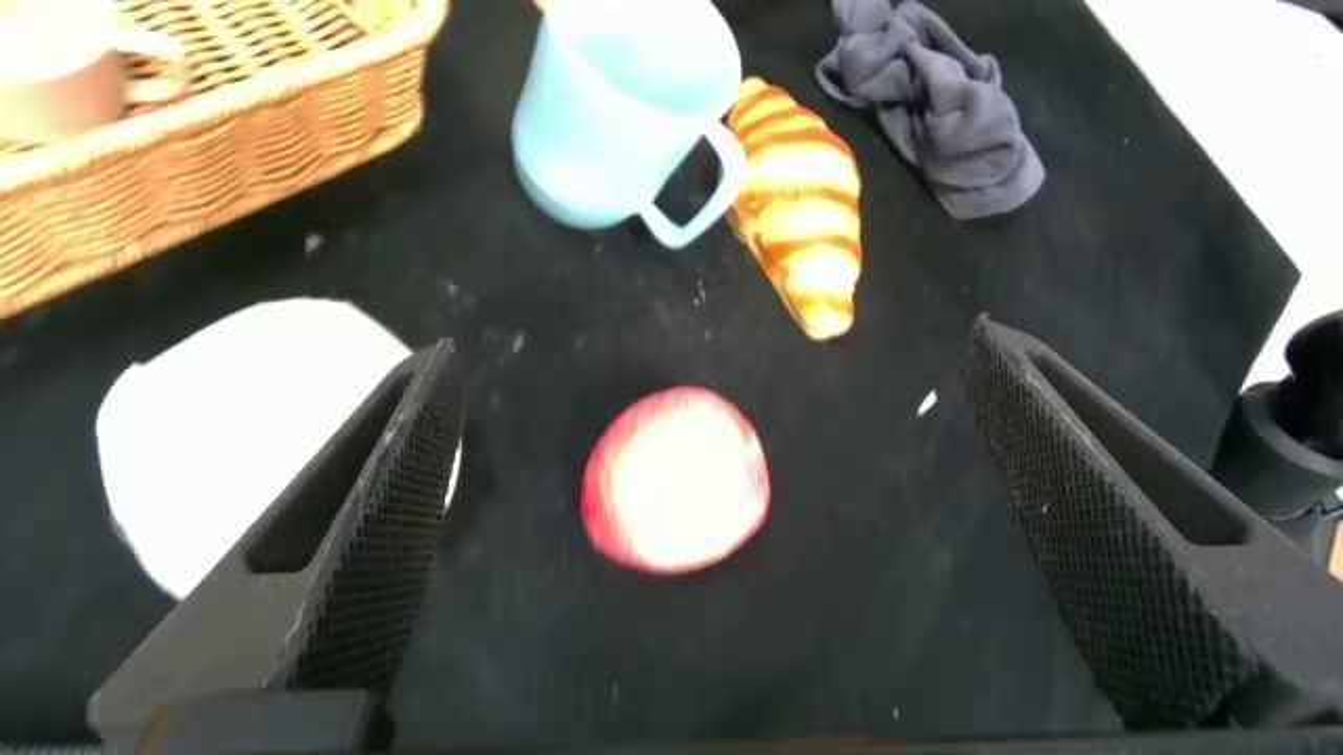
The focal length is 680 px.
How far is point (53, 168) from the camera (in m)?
0.186
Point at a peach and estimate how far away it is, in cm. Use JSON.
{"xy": [676, 481], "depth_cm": 23.4}
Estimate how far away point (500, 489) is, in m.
0.266
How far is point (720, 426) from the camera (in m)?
0.250
